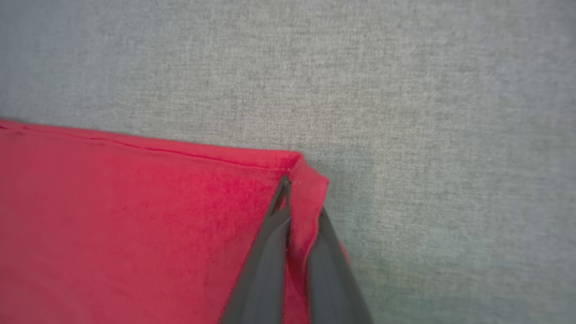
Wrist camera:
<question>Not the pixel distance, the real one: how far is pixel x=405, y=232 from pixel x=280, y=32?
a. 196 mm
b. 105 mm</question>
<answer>b.</answer>
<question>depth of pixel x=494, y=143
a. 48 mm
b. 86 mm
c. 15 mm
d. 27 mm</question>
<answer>b.</answer>
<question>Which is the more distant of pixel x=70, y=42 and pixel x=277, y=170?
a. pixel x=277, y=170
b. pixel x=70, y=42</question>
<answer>b.</answer>
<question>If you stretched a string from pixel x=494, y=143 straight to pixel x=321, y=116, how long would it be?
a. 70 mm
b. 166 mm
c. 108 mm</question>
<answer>a.</answer>
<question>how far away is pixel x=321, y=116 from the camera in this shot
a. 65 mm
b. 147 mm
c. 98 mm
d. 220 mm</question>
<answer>c.</answer>
